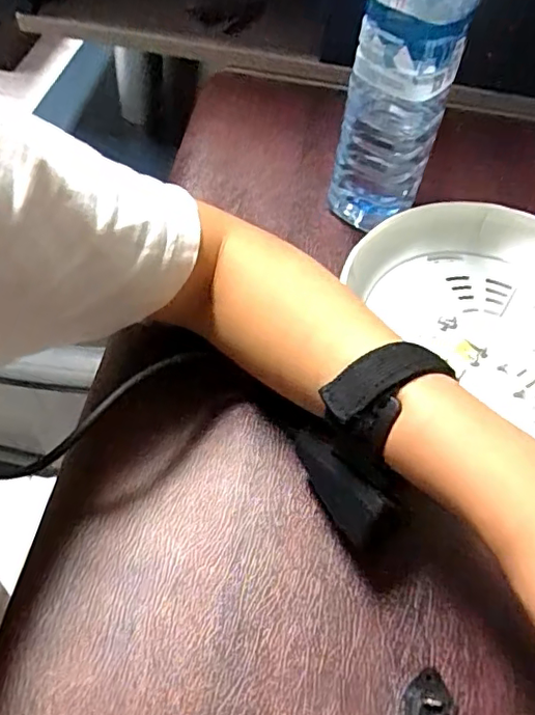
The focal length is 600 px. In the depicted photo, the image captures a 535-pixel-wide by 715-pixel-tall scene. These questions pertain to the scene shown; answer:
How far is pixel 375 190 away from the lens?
1.495 ft

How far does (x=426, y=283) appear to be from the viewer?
17.16 inches

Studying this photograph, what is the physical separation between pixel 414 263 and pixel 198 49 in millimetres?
307

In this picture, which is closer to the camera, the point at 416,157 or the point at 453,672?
the point at 453,672

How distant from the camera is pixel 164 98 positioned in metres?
0.633

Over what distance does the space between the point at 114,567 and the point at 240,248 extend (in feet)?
0.605

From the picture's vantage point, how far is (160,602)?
0.311 meters

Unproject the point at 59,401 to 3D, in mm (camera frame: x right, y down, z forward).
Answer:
(-172, 36, 502)

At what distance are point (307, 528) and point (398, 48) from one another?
28.8 centimetres

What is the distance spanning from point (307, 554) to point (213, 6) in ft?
1.848

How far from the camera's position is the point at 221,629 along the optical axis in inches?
12.01

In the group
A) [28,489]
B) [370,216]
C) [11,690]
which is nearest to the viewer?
[11,690]

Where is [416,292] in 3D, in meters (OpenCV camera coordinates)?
(0.107, -0.047, 0.430)

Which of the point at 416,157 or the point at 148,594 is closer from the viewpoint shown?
the point at 148,594

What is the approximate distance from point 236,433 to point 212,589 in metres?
0.092

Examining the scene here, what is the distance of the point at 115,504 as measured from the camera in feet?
1.116

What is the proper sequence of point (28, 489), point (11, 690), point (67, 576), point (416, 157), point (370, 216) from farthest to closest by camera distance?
point (28, 489)
point (370, 216)
point (416, 157)
point (67, 576)
point (11, 690)

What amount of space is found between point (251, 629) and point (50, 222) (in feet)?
0.717

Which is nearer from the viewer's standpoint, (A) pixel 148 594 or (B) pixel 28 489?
(A) pixel 148 594

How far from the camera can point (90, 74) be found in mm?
630

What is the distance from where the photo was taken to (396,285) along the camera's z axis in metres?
0.432

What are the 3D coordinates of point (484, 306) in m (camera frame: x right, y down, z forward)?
(0.154, -0.036, 0.424)

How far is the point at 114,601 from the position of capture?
310 millimetres
